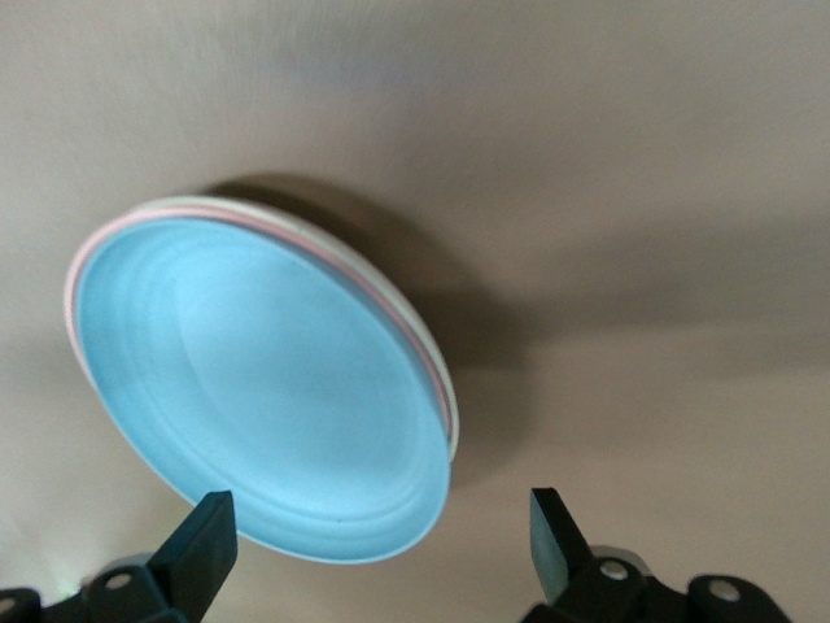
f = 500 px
Prompt: How far in front of the tool tip does the beige plate @ (436,357) sit along the gripper's axis, ignoring sideways offset (cm)?
Response: about 3.7 centimeters

Prompt: Would a move to the left bring the gripper in line with the beige plate @ (436,357)?
Response: no

Prompt: In the wrist-mounted camera's frame, is an up or a down shift needed to point at the beige plate @ (436,357)?
Response: up

